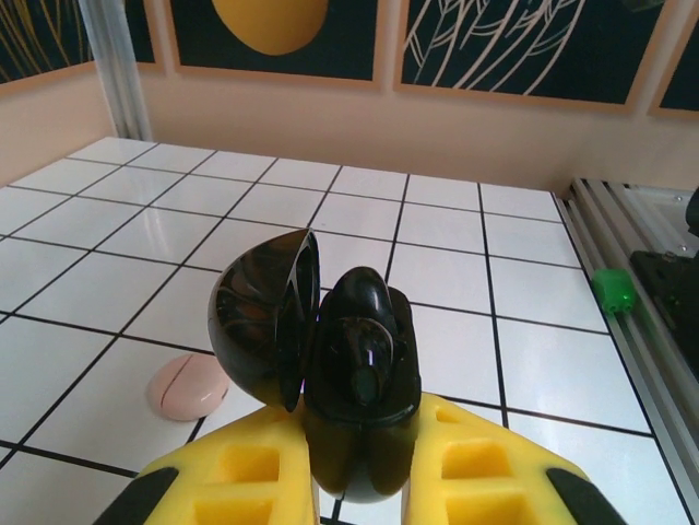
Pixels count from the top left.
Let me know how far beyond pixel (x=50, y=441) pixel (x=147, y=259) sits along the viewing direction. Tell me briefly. 163 millimeters.
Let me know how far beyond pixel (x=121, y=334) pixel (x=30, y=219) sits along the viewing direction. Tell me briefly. 137 millimeters.
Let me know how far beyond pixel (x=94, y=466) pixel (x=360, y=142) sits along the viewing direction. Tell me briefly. 429 millimeters.
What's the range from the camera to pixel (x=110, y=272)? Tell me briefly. 410 millimeters.
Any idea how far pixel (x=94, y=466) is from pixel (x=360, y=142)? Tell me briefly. About 559 millimeters.
